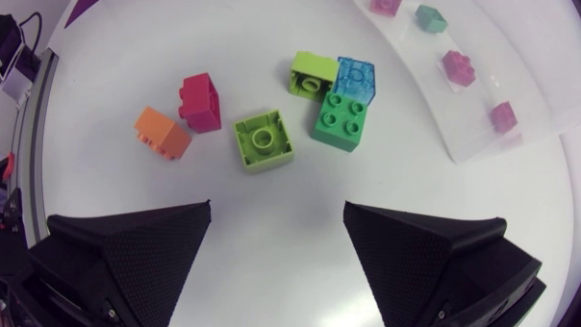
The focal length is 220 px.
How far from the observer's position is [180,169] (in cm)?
15.0

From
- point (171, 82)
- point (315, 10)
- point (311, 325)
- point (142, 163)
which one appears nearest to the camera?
point (311, 325)

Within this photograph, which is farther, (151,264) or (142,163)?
(142,163)

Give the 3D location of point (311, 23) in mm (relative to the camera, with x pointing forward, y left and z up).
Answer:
(192, -23, 144)

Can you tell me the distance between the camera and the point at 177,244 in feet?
0.228

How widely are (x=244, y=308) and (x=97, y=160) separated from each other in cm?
18.4

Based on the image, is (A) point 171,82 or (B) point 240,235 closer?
(B) point 240,235

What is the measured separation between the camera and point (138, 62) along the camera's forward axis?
0.580ft

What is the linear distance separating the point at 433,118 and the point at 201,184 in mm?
205

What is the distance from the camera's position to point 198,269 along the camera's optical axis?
0.433 ft

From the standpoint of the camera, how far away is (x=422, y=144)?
0.161m

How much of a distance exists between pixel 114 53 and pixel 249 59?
7.48 inches

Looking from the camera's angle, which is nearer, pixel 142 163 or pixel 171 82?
pixel 142 163

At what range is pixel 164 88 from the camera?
0.168 metres

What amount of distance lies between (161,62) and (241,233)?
181mm

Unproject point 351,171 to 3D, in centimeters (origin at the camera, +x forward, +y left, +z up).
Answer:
(15.4, -4.4, -0.6)

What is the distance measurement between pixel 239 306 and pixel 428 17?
1.136ft

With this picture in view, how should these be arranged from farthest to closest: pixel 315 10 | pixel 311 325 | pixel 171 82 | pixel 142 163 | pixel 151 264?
1. pixel 315 10
2. pixel 171 82
3. pixel 142 163
4. pixel 311 325
5. pixel 151 264

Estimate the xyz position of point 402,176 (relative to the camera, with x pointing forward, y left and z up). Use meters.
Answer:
(0.154, -0.087, -0.011)

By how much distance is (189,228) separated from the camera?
0.081 metres

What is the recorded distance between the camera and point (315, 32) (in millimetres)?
189

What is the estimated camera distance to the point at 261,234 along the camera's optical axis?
141 mm

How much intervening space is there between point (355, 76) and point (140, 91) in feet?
0.641
